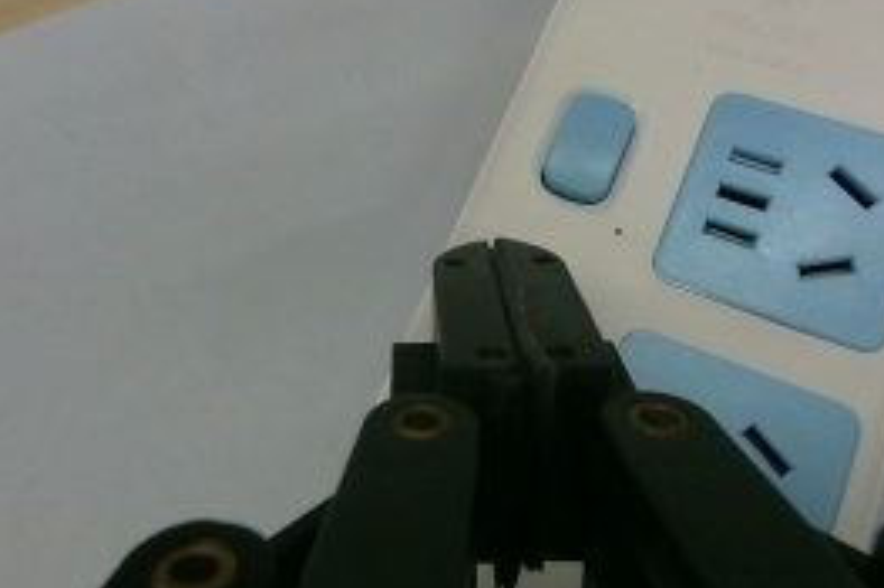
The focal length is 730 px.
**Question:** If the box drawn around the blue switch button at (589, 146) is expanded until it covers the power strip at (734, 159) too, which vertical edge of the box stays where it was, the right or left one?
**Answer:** Left.

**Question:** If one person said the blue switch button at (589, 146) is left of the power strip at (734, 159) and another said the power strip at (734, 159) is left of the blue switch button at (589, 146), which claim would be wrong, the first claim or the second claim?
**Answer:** The second claim.

